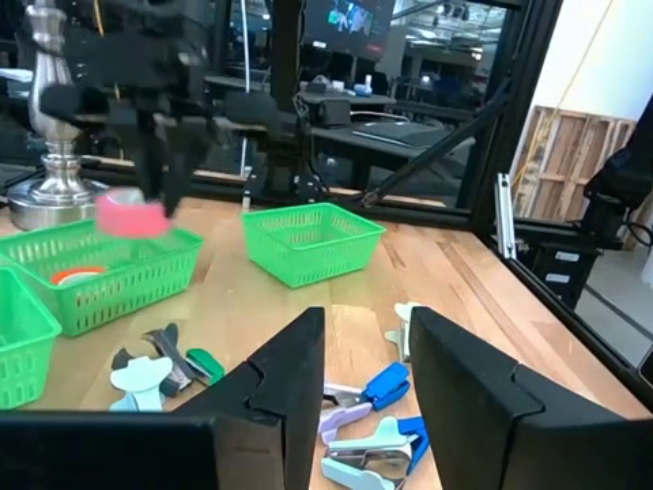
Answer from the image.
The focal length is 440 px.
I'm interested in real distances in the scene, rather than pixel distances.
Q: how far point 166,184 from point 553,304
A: About 487 millimetres
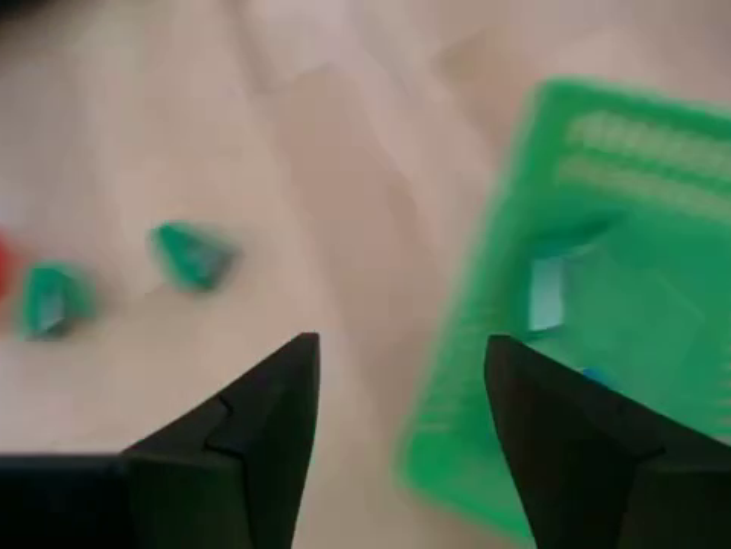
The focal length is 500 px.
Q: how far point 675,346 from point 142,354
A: About 239 millimetres
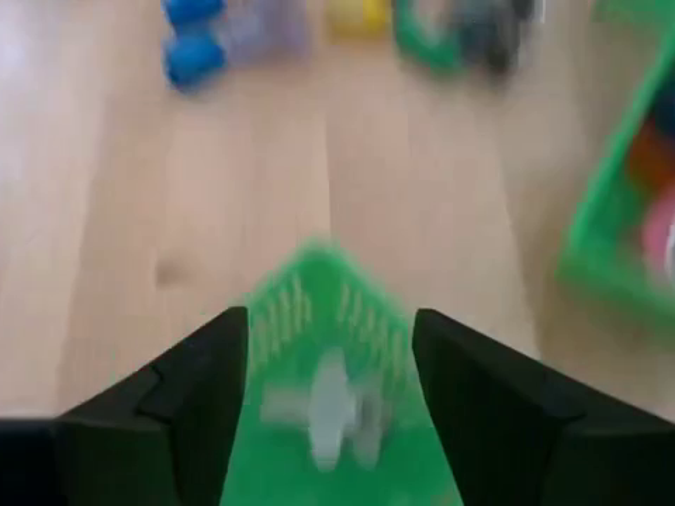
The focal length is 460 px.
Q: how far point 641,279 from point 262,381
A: About 162 millimetres
